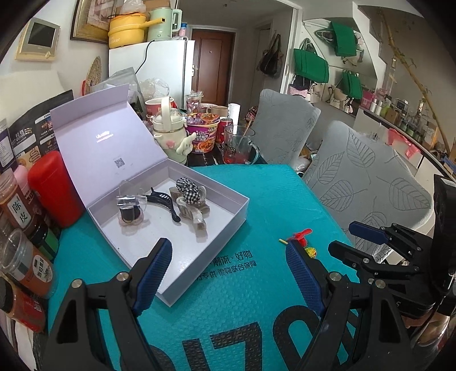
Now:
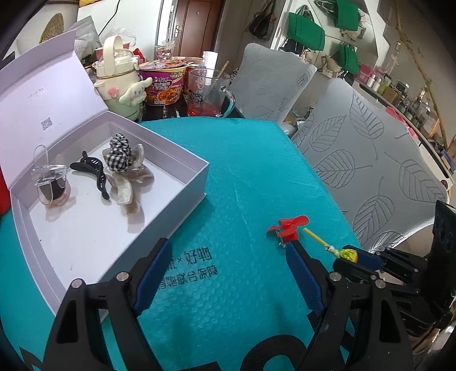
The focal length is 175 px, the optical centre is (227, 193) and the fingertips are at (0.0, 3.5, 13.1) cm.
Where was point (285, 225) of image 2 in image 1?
[297, 235]
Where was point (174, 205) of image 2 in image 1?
[229, 226]
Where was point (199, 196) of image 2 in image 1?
[242, 220]
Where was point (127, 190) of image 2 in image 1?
[199, 215]
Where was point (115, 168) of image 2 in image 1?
[190, 201]
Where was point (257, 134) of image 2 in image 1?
[277, 176]
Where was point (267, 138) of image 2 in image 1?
[284, 179]
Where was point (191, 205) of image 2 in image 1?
[237, 226]
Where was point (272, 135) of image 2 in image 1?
[288, 176]
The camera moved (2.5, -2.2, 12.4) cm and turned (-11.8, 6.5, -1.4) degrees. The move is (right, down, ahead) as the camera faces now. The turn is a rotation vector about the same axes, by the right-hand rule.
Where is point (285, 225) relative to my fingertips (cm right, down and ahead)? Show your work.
Same point in image 1: (297, 235)
Lens distortion: too large to triangulate
Depth by eye ≈ 19.9 cm
Right of the camera ≈ 6.9 cm
Down from the camera ≈ 3.8 cm
Offset = (right, down, depth) - fingertips = (6.9, 3.8, 19.9) - (0.0, 3.5, 13.1) = (6.9, 0.3, 6.8) cm
If I closed now, would that point be between the fingertips? no
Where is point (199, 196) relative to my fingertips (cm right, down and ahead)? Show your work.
Same point in image 1: (242, 220)
Lens distortion: small
Without the rotation = (242, 220) rotated by (11.8, -6.5, 1.4) degrees = (222, 184)
Parallax in x = 222 - 199 = 23 px
Pixels from centre = 222 - 227 = -5 px
Depth = (focal length · move right - pixels from centre · move ahead) / parallax = (175 · 2.5 - (-5) · 12.4) / 23 = (437.5 - (-62)) / 23 = 499.5 / 23 = 21.7 cm
Right of the camera = (x - centre x) · depth / focal length = (199 - 227) · 21.7 / 175 = -3.5 cm
Down from the camera = (y - centre y) · depth / focal length = (196 - 193) · 21.7 / 175 = 0.4 cm
Offset = (right, down, depth) - fingertips = (-3.5, 0.4, 21.7) - (0.0, 3.5, 13.1) = (-3.5, -3.1, 8.6) cm
If I closed now, would that point be between the fingertips? no
